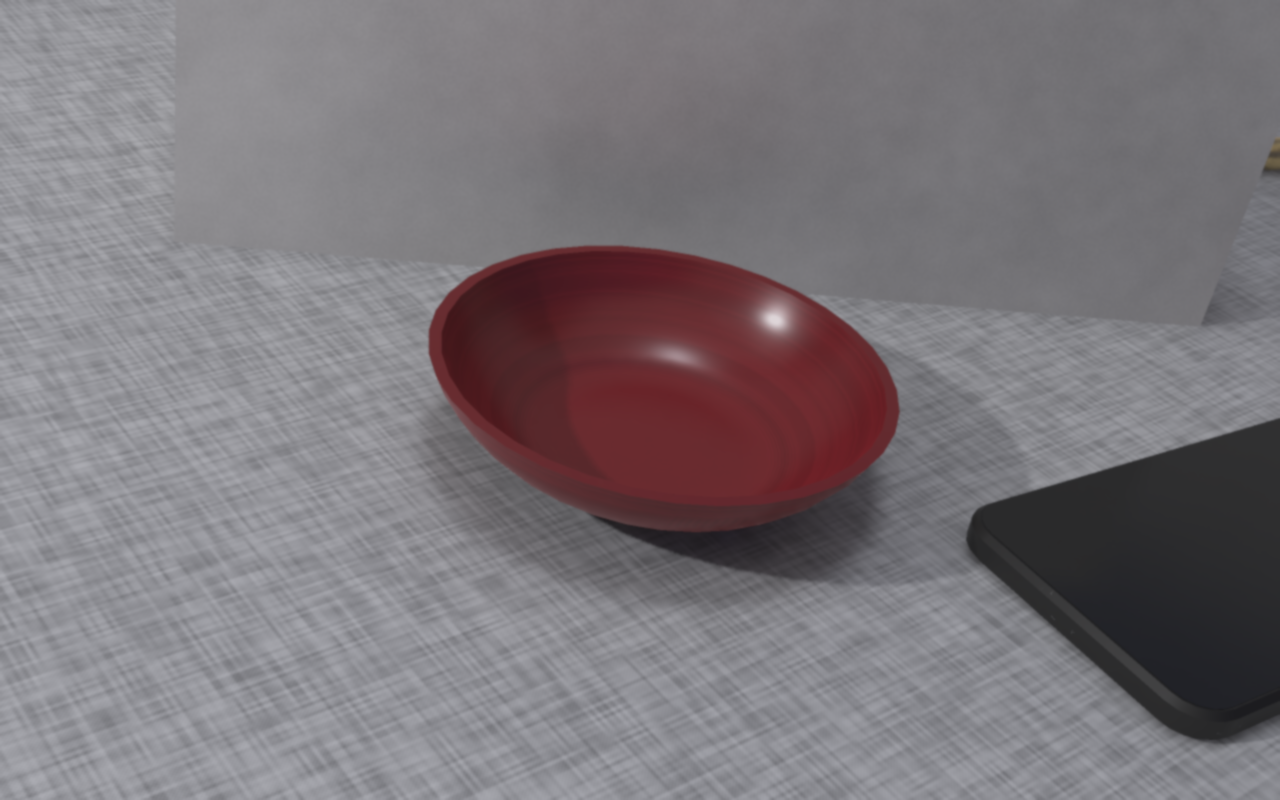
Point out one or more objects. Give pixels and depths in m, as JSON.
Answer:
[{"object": "bowl", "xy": [661, 386], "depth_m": 0.411}]

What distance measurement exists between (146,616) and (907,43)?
24.4 cm

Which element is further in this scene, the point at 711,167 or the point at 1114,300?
the point at 1114,300

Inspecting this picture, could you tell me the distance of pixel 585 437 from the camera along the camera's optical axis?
0.39m

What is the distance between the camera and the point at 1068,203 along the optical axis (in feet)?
1.53

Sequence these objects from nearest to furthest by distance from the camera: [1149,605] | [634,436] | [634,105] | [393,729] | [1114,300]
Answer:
1. [393,729]
2. [1149,605]
3. [634,436]
4. [634,105]
5. [1114,300]

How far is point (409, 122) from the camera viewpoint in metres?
0.43

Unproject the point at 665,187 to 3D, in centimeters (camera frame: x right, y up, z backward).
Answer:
(0.7, 5.8, -44.9)

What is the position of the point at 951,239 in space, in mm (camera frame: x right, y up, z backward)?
(89, 46, -468)

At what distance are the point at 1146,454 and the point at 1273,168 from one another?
0.755ft

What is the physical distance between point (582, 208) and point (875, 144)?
82 mm

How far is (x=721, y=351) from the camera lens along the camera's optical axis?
0.42 m

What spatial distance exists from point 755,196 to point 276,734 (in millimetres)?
217

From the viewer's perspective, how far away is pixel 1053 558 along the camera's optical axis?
1.210 feet

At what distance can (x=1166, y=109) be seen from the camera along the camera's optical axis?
1.487 ft

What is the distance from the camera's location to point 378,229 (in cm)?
44.5

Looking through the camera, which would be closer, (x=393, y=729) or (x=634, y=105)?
(x=393, y=729)

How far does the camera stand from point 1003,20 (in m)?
0.43
